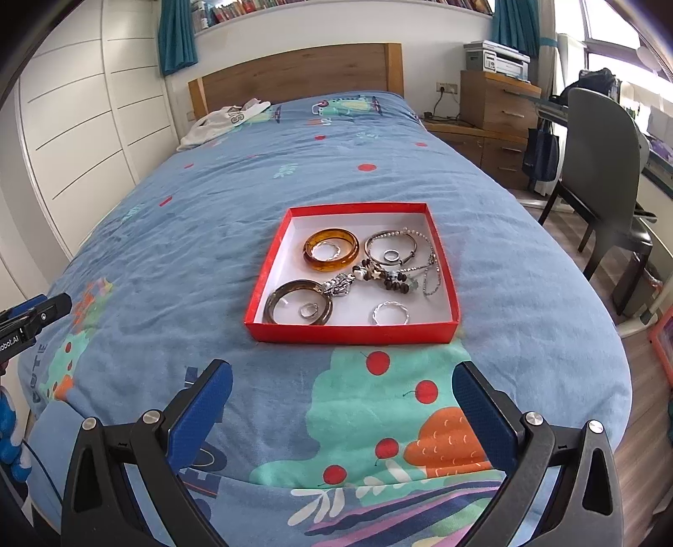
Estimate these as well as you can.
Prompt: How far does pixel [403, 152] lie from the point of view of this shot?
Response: Around 0.65m.

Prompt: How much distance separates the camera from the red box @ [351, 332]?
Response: Around 0.23m.

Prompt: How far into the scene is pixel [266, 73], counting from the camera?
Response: Around 1.29m.

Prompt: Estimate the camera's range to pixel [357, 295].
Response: Around 0.29m.

